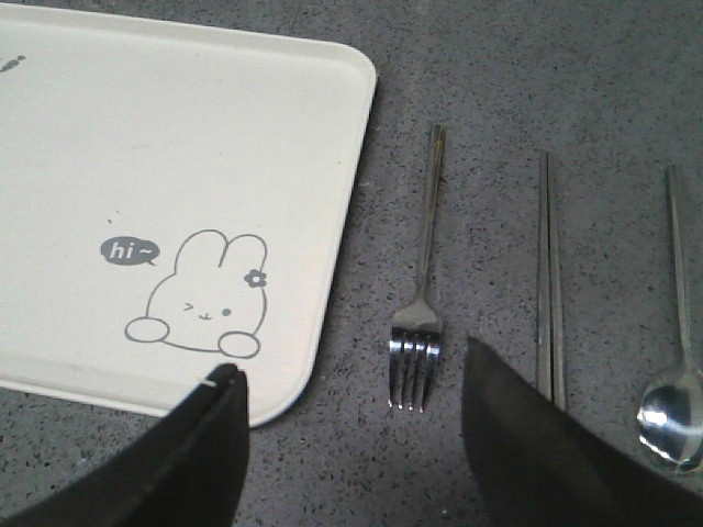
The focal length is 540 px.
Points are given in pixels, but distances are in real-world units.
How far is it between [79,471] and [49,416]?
3.1 centimetres

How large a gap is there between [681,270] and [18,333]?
0.340m

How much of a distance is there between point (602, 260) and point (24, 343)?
11.76 inches

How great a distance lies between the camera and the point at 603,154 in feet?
1.110

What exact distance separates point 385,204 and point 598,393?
0.481 ft

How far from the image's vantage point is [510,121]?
0.354m

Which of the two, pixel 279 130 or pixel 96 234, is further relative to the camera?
pixel 279 130

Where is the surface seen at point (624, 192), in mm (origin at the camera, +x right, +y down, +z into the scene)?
(163, -34, 322)

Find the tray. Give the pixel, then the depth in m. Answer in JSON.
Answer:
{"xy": [166, 166], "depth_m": 0.328}

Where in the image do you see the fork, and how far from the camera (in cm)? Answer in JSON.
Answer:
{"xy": [422, 276], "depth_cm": 28.3}

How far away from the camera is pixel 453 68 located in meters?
0.383

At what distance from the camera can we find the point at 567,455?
2.98 inches

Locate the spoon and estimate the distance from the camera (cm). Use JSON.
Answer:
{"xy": [671, 415], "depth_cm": 24.7}

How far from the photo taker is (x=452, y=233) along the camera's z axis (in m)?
0.305

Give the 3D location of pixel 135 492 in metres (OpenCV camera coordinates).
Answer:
(-0.027, 0.031, 0.069)

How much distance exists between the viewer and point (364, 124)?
0.333 metres

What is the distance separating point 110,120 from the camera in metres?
0.348

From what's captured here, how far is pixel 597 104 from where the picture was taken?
1.191ft

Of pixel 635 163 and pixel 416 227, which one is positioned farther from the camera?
pixel 635 163

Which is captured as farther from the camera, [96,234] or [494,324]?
[96,234]
